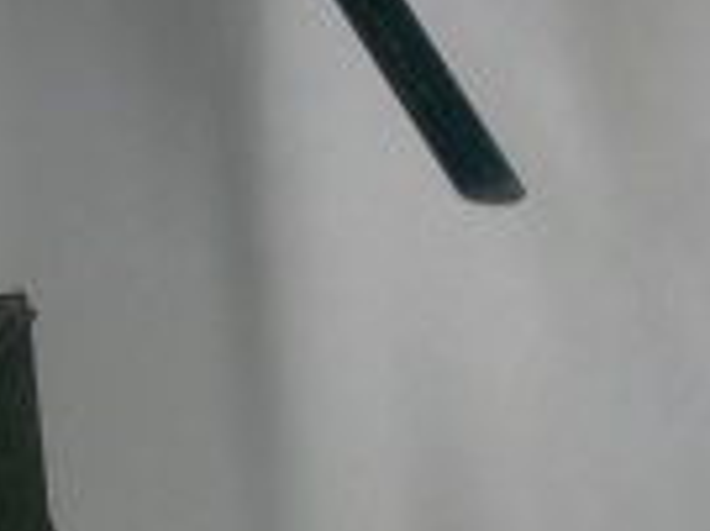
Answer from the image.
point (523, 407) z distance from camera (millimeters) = 202
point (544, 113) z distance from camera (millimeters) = 238
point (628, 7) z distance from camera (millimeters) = 252
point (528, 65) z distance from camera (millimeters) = 245
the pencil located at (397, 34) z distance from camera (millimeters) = 125
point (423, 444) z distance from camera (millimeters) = 200
